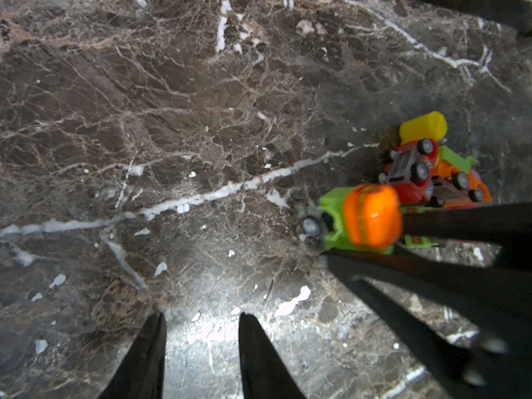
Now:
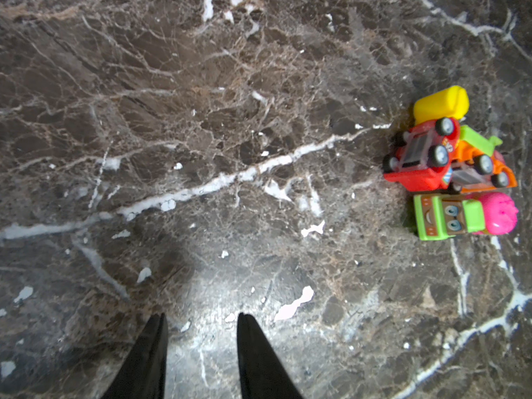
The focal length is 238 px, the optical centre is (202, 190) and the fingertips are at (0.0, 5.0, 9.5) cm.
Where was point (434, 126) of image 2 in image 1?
[416, 146]
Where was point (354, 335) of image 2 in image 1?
[347, 333]
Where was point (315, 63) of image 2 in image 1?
[312, 89]
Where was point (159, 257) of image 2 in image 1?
[174, 253]
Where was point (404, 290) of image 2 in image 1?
[393, 294]
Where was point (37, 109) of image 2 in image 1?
[75, 122]
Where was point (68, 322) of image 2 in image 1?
[94, 307]
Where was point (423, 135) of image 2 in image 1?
[407, 154]
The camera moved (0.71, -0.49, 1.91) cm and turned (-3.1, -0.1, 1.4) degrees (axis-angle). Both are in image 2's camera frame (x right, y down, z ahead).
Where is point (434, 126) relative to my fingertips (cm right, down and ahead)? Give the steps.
Same point in image 1: (416, 146)
Lens distortion: small
With the camera's turn undone = (416, 146) rotated by (3.1, 0.1, -1.4) degrees = (418, 127)
Disparity in x = 418 - 434 = -16 px
Pixels from centre = 418 - 202 = 216 px
Depth = (focal length · move right - pixels from centre · move ahead) / disparity = (238 · 0.71 - 216 · 1.91) / (-16) = (168.98 - 412.56) / (-16) = -243.58 / (-16) = 15.2 cm
Right of the camera ≈ 14.9 cm
Down from the camera ≈ -3.8 cm
From the fingertips = (right, down, depth) - fingertips = (14.9, -3.8, 15.2) - (0.0, 5.0, 9.5) = (14.9, -8.8, 5.7) cm
Between the fingers? no
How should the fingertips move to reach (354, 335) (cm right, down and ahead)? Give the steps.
Same point in image 1: (347, 333)
Lens distortion: small
With the camera's turn undone = (347, 333) rotated by (3.1, 0.1, -1.4) degrees = (346, 313)
Disparity in y = 313 - 335 = -22 px
Pixels from centre = 313 - 190 = 123 px
Depth = (focal length · move down - pixels from centre · move ahead) / disparity = (238 · (-0.49) - 123 · 1.91) / (-22) = (-116.62 - 234.93) / (-22) = -351.55 / (-22) = 16.0 cm
Right of the camera ≈ 10.3 cm
Down from the camera ≈ 9.2 cm
From the fingertips = (right, down, depth) - fingertips = (10.3, 9.2, 16.0) - (0.0, 5.0, 9.5) = (10.3, 4.2, 6.5) cm
Between the fingers? no
